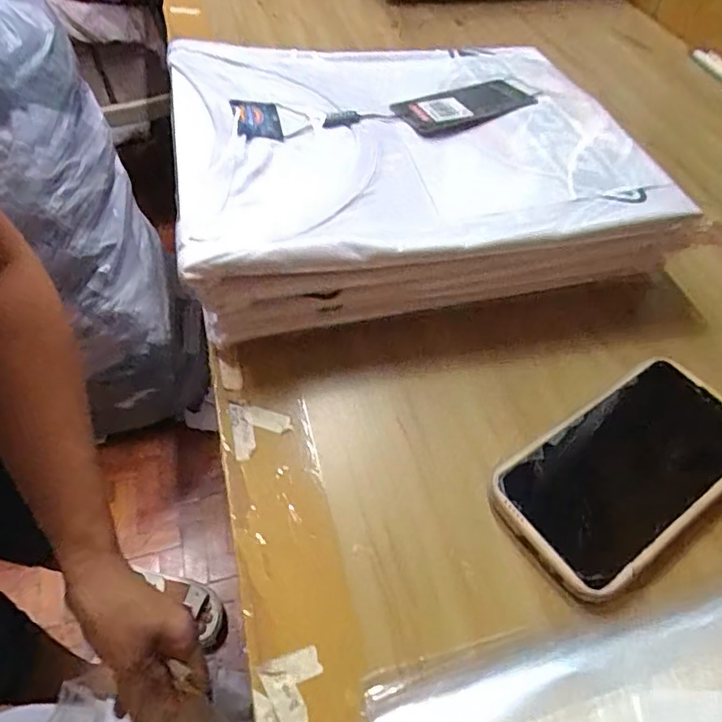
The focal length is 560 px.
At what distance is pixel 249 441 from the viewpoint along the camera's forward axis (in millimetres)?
312

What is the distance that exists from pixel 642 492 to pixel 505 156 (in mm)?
242

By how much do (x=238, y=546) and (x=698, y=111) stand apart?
0.639m

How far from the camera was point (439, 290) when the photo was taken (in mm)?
357

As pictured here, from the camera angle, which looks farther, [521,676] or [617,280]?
[617,280]

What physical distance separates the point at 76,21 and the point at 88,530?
4.550 ft

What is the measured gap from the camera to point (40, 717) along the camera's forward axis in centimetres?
43.0

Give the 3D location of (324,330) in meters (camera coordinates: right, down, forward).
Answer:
(-0.023, -0.020, 0.358)

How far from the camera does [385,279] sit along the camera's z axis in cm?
33.5

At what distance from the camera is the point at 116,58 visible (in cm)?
139.3

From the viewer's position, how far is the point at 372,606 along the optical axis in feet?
0.875

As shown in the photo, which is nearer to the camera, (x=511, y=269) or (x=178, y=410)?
(x=511, y=269)

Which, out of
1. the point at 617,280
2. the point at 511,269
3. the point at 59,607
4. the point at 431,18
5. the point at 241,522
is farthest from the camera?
the point at 59,607

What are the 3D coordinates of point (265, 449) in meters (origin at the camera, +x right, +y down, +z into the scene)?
(-0.053, 0.049, 0.309)

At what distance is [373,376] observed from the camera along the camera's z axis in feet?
1.152

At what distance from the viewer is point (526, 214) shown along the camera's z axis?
348 mm

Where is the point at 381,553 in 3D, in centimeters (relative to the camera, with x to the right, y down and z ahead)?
(1.0, 9.8, 28.3)

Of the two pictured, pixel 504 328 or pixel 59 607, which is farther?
pixel 59 607

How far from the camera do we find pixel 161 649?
1.108 ft

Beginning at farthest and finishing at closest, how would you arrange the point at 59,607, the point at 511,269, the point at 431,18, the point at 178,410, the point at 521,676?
the point at 178,410 > the point at 59,607 > the point at 431,18 > the point at 511,269 > the point at 521,676

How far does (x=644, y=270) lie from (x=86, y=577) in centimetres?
42.0

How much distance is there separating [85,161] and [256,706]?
0.926m

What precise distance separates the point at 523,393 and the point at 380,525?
4.82 inches
